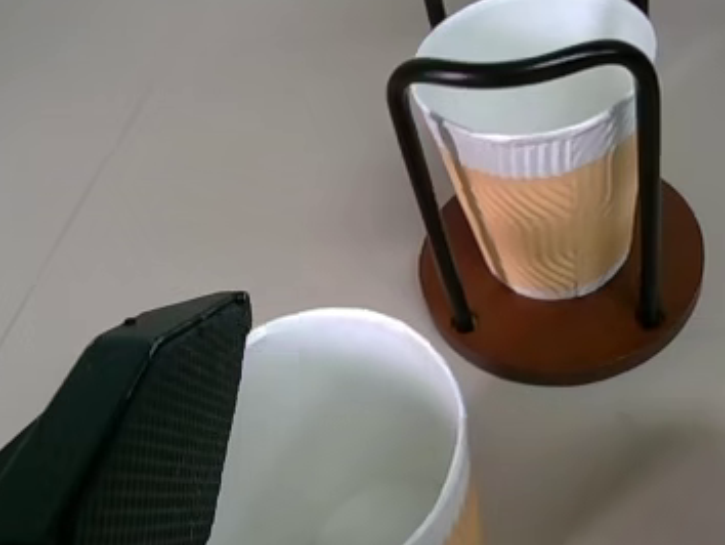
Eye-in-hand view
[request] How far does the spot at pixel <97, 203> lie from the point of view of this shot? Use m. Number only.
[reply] 0.397
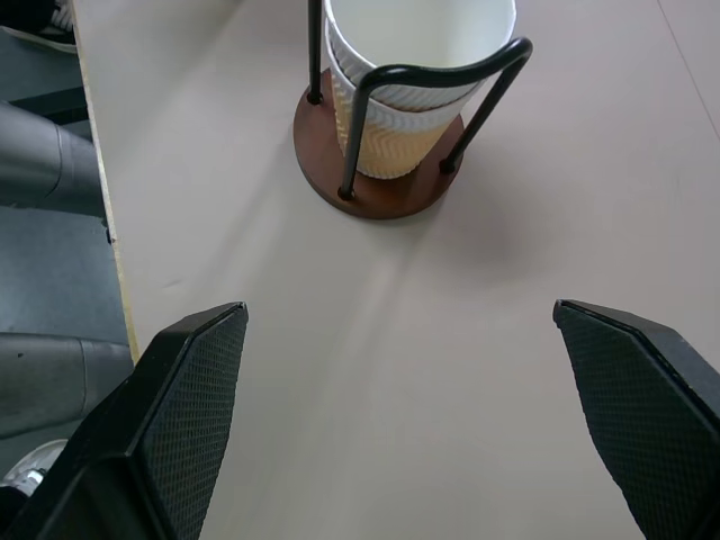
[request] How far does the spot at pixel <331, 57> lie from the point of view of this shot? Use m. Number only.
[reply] 0.183
